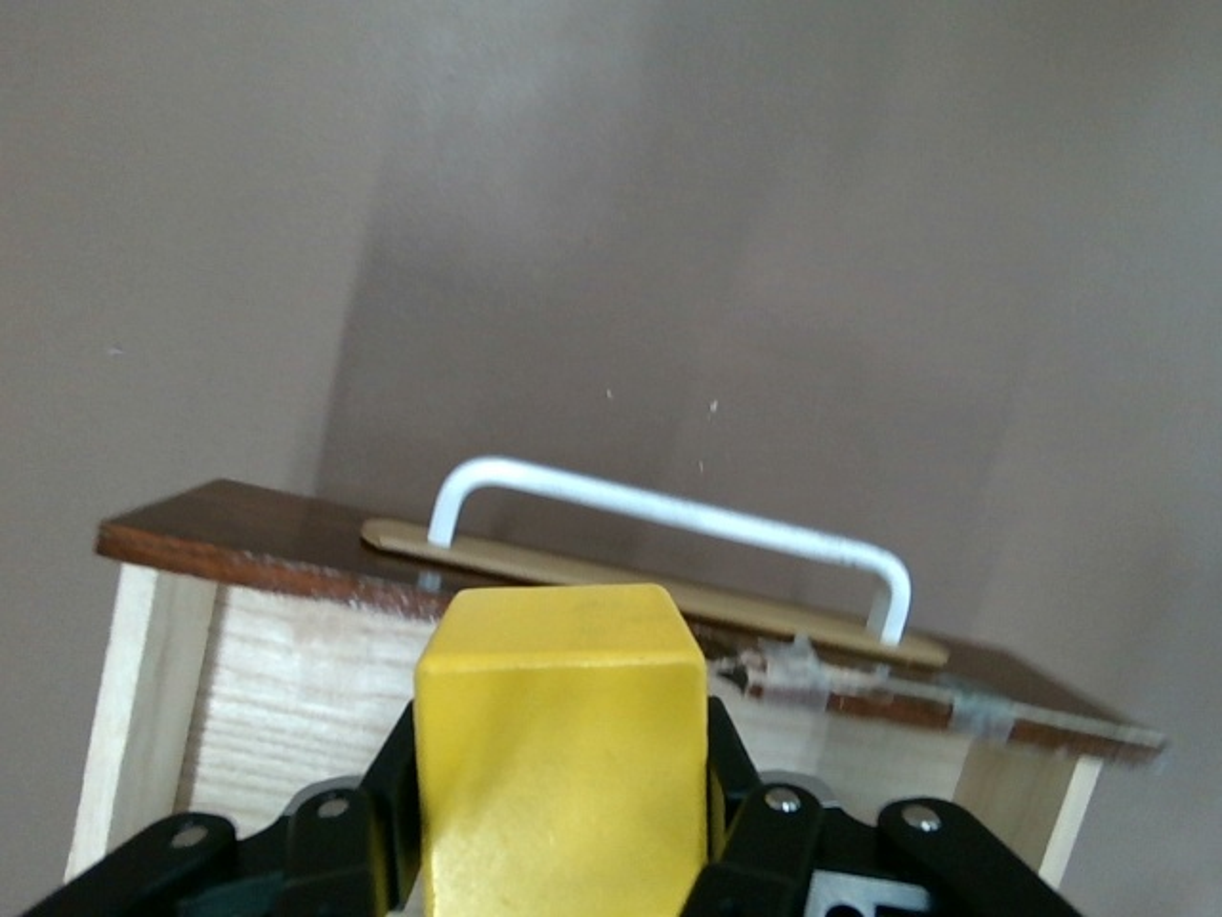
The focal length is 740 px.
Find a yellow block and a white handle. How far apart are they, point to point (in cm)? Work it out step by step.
Yellow block: pixel (562, 740), depth ≈ 13.0 cm
White handle: pixel (489, 469), depth ≈ 23.1 cm
Gap across the image ≈ 5.6 cm
Depth gap = 23.1 - 13.0 = 10.1 cm
Distance = √(gap across the image² + depth gap²) = √(5.6² + 10.1²) = 11.5 cm
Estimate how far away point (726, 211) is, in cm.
36.6
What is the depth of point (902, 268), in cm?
38.2
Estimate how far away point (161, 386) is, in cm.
35.0
